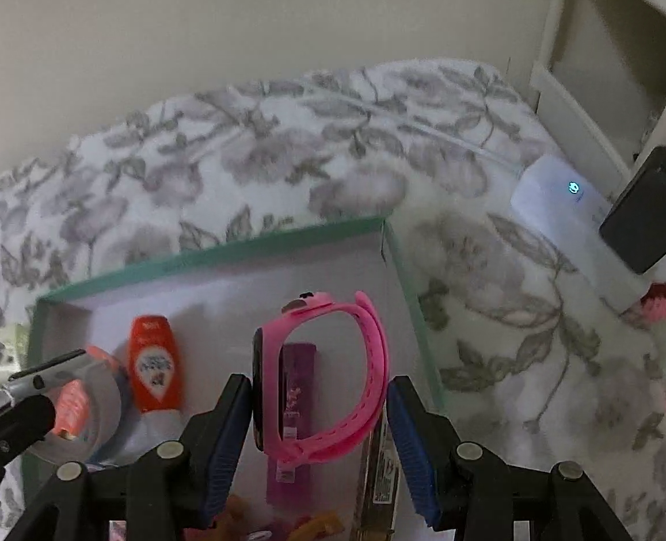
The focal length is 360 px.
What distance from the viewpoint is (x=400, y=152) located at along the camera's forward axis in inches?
10.03

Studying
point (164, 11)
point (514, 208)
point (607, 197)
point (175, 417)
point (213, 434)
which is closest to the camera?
point (213, 434)

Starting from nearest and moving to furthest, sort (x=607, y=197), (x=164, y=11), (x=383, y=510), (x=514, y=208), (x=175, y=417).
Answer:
(x=383, y=510) → (x=175, y=417) → (x=514, y=208) → (x=164, y=11) → (x=607, y=197)

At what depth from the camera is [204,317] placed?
193 mm

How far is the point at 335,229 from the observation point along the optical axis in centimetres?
19.0

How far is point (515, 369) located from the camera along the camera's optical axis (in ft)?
0.561

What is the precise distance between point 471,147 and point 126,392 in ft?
0.964

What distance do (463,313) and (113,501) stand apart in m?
0.184

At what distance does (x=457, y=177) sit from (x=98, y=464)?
0.295 meters

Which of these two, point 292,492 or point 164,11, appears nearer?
point 292,492

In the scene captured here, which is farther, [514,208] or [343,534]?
[514,208]

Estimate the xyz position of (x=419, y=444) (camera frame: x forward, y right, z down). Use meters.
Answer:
(0.077, 0.021, 0.042)

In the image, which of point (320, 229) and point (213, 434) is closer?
point (213, 434)

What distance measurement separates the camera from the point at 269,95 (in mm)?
307

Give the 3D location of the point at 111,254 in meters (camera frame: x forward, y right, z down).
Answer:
(0.227, -0.163, -0.014)

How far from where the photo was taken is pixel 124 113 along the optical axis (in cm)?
33.1

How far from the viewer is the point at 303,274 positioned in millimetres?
203

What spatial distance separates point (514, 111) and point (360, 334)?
0.268m

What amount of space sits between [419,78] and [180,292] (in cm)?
29.5

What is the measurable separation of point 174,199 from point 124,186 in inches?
2.50

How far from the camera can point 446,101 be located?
29.1 cm

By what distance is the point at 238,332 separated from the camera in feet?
0.616

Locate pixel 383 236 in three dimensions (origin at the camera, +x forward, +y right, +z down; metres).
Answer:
(0.195, 0.028, -0.019)
